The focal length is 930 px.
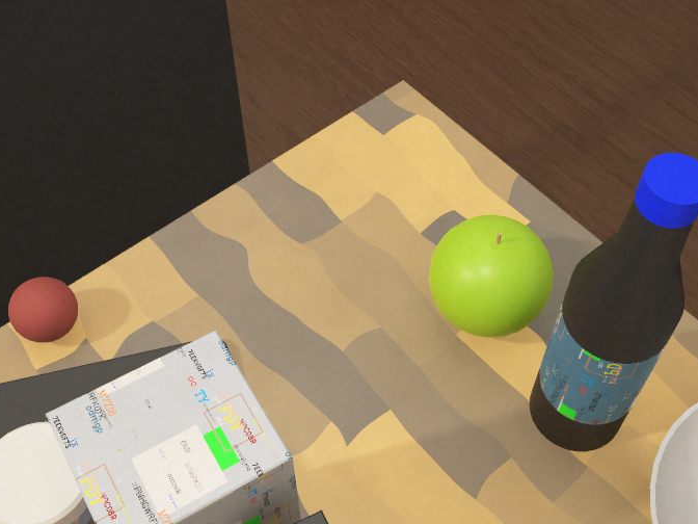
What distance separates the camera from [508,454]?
0.579 meters

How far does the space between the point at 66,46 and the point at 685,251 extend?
101.6 cm

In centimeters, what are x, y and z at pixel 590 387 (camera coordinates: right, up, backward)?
(13.4, -7.0, -51.2)

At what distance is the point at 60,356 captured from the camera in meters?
0.621

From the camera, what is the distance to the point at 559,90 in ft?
5.512

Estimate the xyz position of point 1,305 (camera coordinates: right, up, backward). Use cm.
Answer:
(-38.8, -4.8, -105.8)

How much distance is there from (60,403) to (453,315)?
25.3cm

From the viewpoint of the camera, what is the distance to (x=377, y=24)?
178.1cm

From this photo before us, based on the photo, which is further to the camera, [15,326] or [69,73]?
[69,73]

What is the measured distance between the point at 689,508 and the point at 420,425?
0.555 feet

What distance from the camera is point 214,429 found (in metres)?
0.387

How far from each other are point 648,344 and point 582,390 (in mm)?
61

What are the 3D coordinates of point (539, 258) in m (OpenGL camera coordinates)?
(0.120, 0.002, -0.584)

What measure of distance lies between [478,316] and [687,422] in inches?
5.54

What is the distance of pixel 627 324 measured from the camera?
0.460 metres

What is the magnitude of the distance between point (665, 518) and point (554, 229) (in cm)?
22.9

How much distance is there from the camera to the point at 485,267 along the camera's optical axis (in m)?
0.573

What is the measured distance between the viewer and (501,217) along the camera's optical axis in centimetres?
60.0

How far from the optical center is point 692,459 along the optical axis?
1.835ft
